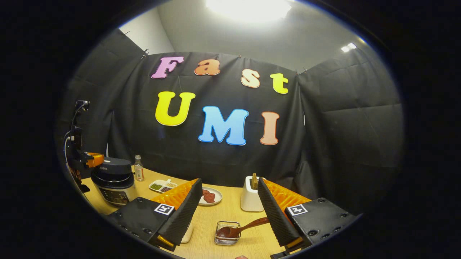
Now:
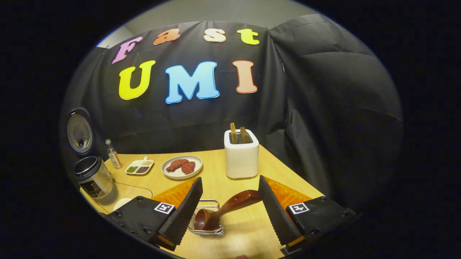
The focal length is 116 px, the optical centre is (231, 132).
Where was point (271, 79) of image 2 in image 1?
[291, 132]
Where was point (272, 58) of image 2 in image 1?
[296, 109]
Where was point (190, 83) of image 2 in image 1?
[223, 128]
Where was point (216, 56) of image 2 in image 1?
[249, 103]
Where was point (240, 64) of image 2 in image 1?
[267, 116]
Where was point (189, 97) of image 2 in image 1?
[220, 140]
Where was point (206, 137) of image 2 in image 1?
[228, 176]
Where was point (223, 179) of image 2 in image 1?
[237, 210]
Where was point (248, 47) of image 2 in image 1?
[277, 96]
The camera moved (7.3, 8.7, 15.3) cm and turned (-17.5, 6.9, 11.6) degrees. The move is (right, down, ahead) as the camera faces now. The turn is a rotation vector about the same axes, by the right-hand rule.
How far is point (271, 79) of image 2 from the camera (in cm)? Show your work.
Match in image 1: (291, 132)
Lens distortion: too large to triangulate
Depth ≈ 79.6 cm
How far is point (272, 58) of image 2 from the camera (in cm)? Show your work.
Match in image 1: (296, 109)
Lens distortion: too large to triangulate
Depth ≈ 75.7 cm
